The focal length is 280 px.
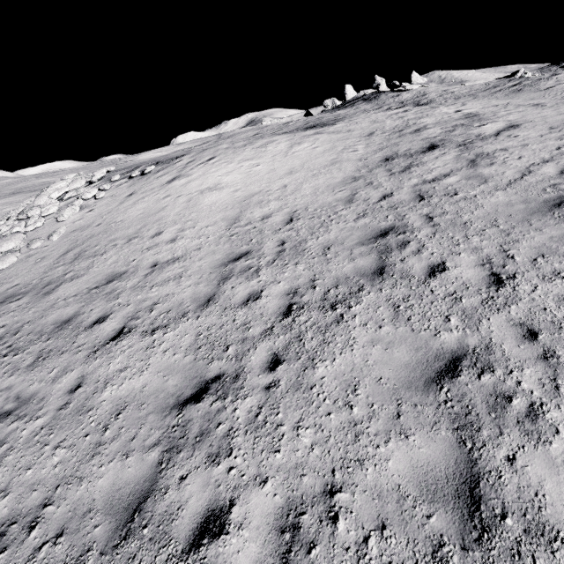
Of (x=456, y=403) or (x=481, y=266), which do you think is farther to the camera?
(x=481, y=266)

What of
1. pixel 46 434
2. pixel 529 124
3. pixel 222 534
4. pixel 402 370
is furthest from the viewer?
pixel 529 124

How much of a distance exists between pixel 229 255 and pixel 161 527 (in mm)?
6255

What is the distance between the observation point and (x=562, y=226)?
6246 mm

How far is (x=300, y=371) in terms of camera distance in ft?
15.8

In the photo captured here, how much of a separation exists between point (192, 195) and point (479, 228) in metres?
10.6

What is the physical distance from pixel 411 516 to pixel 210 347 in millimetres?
4121

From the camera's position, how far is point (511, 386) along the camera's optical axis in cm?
387

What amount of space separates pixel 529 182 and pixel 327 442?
928 centimetres

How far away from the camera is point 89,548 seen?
353 centimetres

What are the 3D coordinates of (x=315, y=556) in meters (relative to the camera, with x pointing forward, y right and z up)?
(3.00, 0.36, -2.92)

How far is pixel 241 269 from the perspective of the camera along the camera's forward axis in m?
7.73

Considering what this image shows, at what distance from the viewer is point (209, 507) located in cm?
358

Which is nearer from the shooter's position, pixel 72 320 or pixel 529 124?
pixel 72 320

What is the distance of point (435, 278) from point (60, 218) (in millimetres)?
16191

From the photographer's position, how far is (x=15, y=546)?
12.3ft

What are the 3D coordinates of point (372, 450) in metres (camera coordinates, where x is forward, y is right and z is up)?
(3.64, 1.17, -2.18)

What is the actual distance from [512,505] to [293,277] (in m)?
5.18

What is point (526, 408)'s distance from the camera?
362cm

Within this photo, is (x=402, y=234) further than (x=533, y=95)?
No

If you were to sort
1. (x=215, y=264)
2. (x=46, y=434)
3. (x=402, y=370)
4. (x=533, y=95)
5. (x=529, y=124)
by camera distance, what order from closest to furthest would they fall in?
(x=402, y=370), (x=46, y=434), (x=215, y=264), (x=529, y=124), (x=533, y=95)

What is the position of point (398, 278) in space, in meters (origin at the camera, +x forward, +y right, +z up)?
(6.08, 2.52, 0.09)

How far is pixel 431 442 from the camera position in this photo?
11.7ft
